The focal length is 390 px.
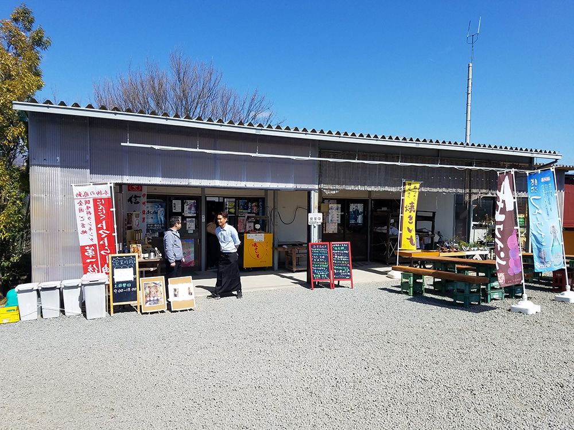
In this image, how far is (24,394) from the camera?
12.1 feet

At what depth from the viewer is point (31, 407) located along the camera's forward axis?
3438 mm

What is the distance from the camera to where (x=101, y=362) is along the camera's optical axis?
4.43m

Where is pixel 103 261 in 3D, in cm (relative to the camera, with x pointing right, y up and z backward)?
(-309, -78, -659)

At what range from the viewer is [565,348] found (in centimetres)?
494

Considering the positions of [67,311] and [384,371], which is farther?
[67,311]

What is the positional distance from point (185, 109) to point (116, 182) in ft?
43.8

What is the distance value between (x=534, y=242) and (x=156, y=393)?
7.11m

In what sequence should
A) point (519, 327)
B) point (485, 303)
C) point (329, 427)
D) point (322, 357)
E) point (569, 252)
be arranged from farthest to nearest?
point (569, 252), point (485, 303), point (519, 327), point (322, 357), point (329, 427)

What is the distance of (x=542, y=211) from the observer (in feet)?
24.1

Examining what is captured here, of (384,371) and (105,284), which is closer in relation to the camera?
(384,371)

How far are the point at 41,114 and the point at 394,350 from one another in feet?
21.5

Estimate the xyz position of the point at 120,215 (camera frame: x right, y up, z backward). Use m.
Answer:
(-3.77, -0.01, -8.85)

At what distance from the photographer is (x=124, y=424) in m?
3.17

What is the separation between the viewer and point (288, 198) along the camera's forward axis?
11352mm

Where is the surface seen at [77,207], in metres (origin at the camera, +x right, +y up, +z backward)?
(-3.41, 0.13, -6.37)

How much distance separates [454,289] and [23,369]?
6665mm

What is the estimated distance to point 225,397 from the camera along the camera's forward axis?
3637mm

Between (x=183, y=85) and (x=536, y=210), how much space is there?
16.4 meters

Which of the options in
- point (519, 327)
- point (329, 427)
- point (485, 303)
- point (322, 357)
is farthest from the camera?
point (485, 303)

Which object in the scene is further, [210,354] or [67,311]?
[67,311]

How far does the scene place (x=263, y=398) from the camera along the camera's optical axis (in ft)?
11.9

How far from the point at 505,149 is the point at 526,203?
253cm
